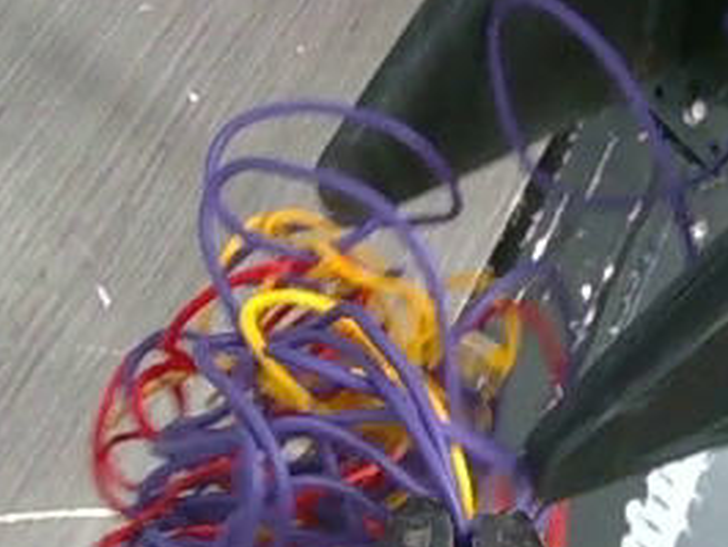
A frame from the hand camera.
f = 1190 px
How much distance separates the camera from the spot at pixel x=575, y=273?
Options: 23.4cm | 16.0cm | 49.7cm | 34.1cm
49.7cm

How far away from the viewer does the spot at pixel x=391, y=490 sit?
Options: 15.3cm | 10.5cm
15.3cm

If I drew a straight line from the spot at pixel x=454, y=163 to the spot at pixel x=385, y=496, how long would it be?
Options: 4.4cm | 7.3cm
7.3cm

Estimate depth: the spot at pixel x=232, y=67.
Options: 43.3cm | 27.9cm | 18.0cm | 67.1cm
43.3cm

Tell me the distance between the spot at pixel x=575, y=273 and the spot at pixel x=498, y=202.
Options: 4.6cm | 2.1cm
4.6cm

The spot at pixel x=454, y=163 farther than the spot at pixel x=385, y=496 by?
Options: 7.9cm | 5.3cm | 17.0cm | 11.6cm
5.3cm

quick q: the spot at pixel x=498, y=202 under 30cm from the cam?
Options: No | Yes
No

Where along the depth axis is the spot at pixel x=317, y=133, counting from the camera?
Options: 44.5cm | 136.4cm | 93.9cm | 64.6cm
44.5cm

